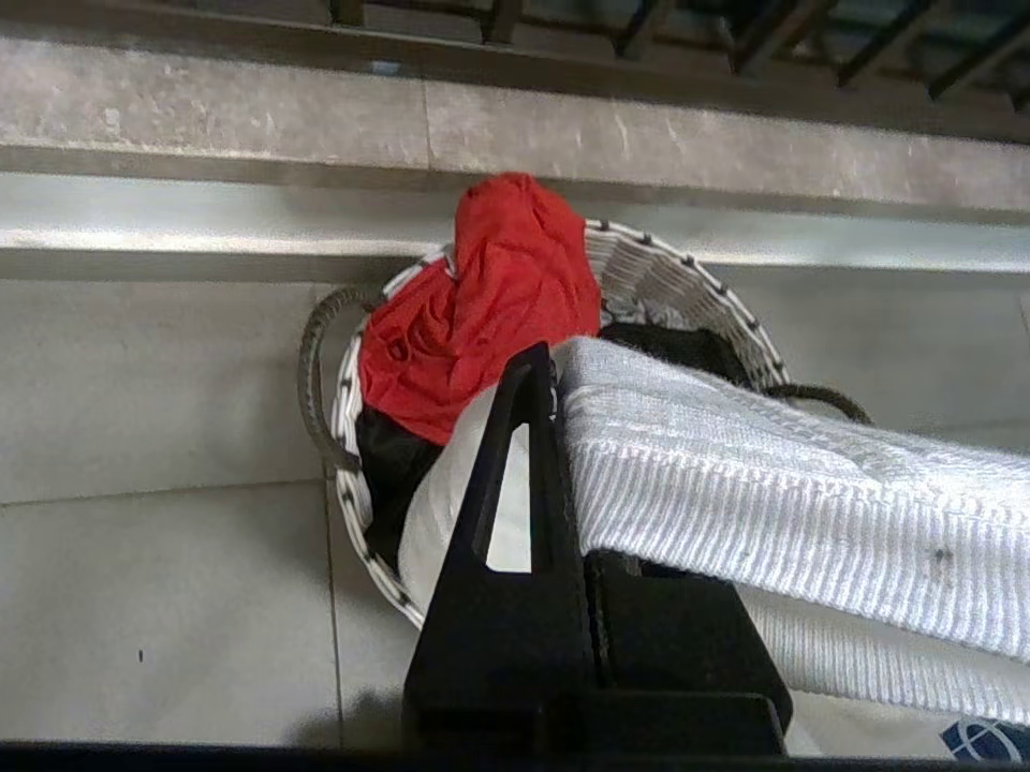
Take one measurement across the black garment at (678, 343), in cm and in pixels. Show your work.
Real size ≈ 11.6 cm
Opposite edges: (614, 322), (742, 364)
Apparent size = √((742 - 614)² + (364 - 322)²) = 135 px
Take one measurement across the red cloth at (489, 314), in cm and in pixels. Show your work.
Real size ≈ 21.3 cm
Opposite edges: (404, 426), (571, 210)
Apparent size = √((571 - 404)² + (426 - 210)²) = 273 px
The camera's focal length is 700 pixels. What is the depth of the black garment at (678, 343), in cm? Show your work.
Depth = focal length × real size / apparent size = 700 × 11.6 / 135 = 60.1 cm
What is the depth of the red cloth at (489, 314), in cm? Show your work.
Depth = focal length × real size / apparent size = 700 × 21.3 / 273 = 54.6 cm
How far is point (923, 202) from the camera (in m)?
0.80
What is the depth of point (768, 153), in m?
0.74
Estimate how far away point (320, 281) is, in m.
0.82
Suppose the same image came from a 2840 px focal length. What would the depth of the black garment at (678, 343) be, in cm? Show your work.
Depth = focal length × real size / apparent size = 2840 × 11.6 / 135 = 244.0 cm
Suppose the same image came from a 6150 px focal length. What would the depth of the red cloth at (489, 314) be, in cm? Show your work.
Depth = focal length × real size / apparent size = 6150 × 21.3 / 273 = 479.8 cm
